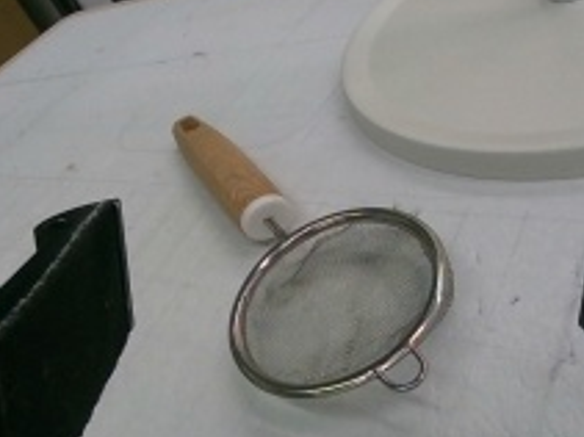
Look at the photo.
**Checking: how far is the spot at (x=316, y=427) from my camera right now?**
16.3cm

**Tell me whether the spot at (x=303, y=153) is closer to the camera than the strainer at (x=336, y=300).**
no

**What is the distance between the camera and the spot at (x=197, y=305)?**
22.1cm

**Tell me: the spot at (x=62, y=330) or the spot at (x=491, y=84), which is nearer the camera?**
the spot at (x=62, y=330)

**From the camera, how far is the spot at (x=507, y=142)?**
19.7cm

**Find the depth of the spot at (x=391, y=413).**
15.8cm

